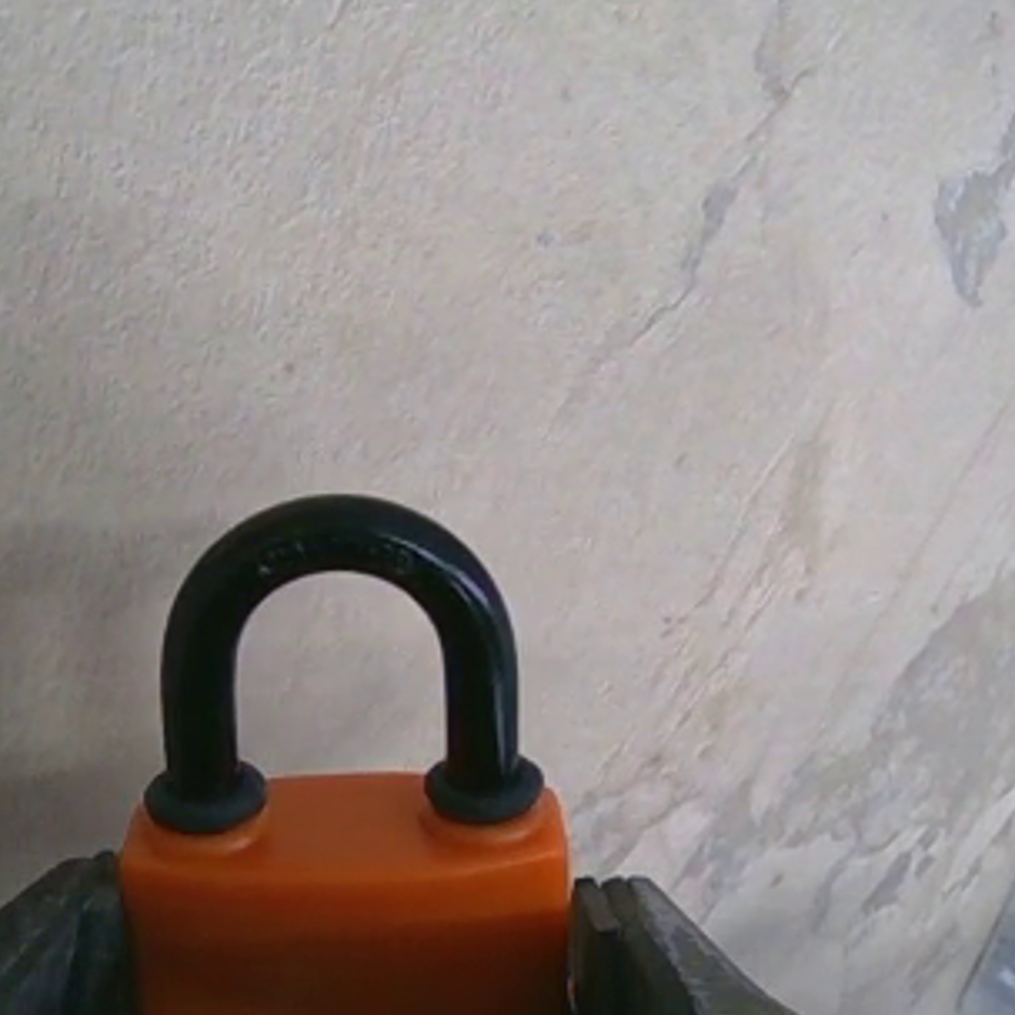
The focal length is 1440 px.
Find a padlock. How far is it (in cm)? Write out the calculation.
Pixel: (342, 899)
Edge pixels: (121, 874), (568, 858)
Apparent size = √((568 − 121)² + (874 − 858)²) = 447 px
Actual size ≈ 4.1 cm
Distance = focal length × actual size ÷ apparent size = 1440 × 4.1 ÷ 447 = 13.2 cm
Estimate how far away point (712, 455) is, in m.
0.231
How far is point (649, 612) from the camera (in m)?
0.236
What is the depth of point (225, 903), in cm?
12.9
